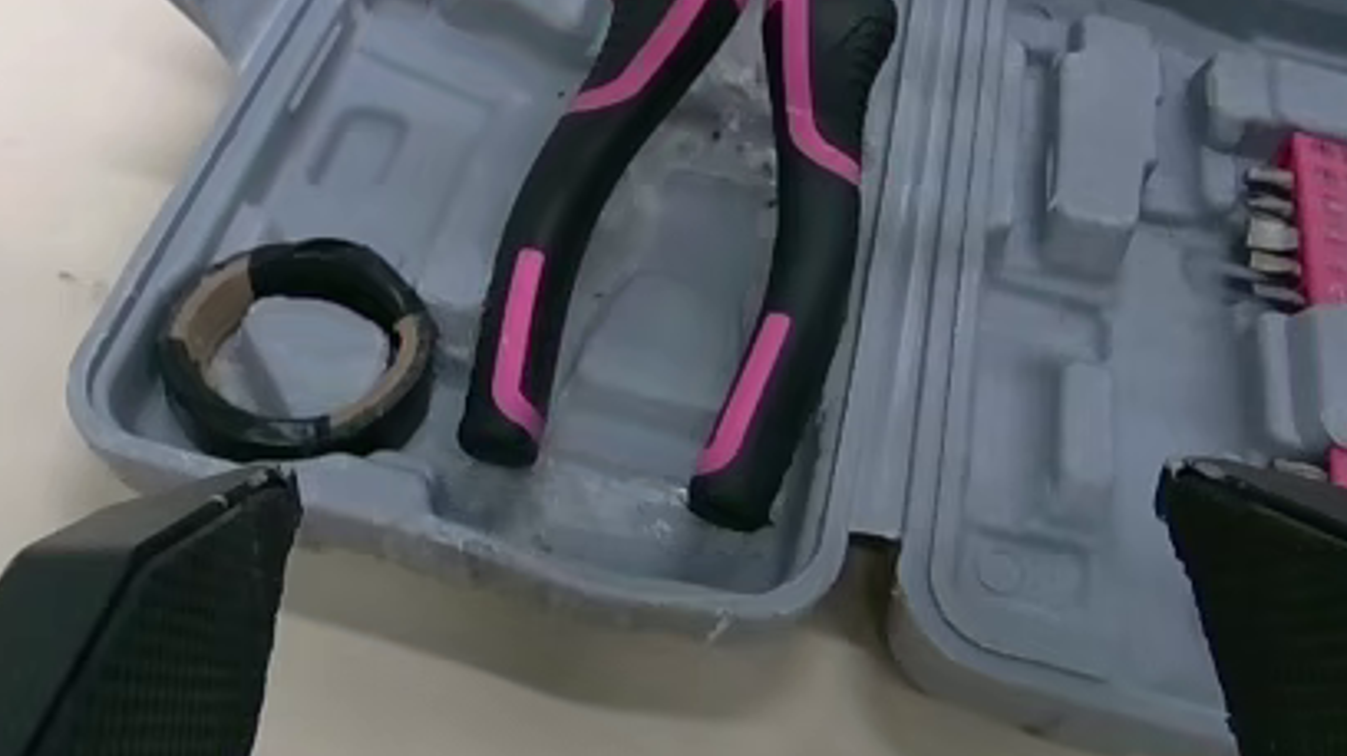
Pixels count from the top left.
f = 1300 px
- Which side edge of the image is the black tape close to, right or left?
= left
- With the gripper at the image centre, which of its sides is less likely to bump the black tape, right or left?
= right
